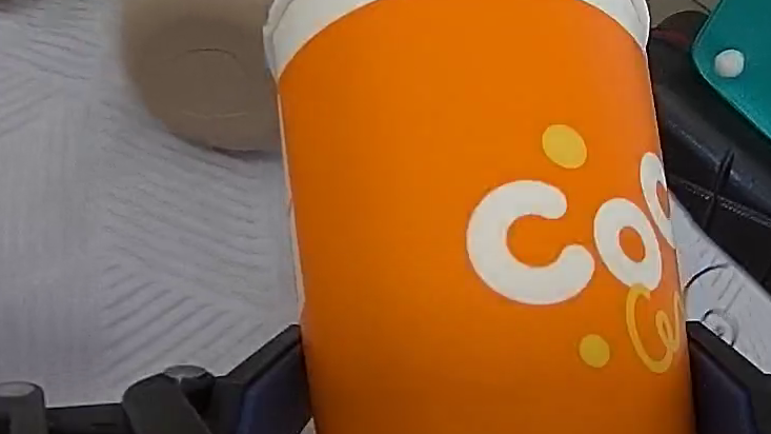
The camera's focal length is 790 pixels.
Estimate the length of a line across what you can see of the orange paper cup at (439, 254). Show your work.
Actual span ~ 6.0 cm
Edge pixels: (301, 271), (670, 227)
Span in pixels = sqrt((670 - 301)**2 + (271 - 227)**2) = 372 px
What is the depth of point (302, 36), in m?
0.137
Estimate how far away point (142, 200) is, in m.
0.220
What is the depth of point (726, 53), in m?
0.643
